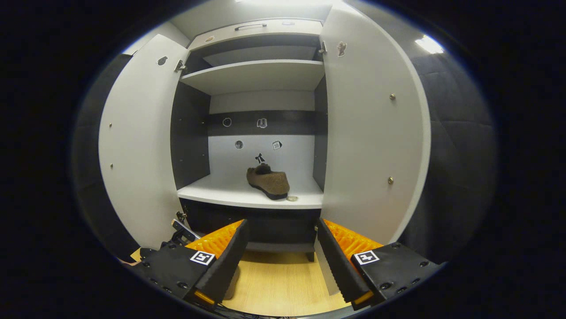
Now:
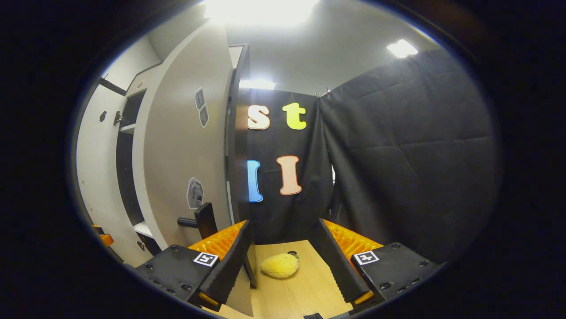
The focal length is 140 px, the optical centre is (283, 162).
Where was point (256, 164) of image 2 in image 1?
hidden
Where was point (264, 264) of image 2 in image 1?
hidden
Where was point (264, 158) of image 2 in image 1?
hidden
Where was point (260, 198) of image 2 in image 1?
hidden
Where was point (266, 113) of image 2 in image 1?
hidden
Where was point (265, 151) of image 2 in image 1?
hidden
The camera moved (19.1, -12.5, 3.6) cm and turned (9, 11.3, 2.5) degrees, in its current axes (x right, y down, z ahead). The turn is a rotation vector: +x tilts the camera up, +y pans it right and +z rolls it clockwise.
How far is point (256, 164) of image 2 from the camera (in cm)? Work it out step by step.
Same point in image 1: hidden, so can't triangulate
Estimated depth ≈ 87.2 cm
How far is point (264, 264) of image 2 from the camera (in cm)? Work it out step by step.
Same point in image 1: hidden, so can't triangulate
Estimated depth ≈ 47.7 cm
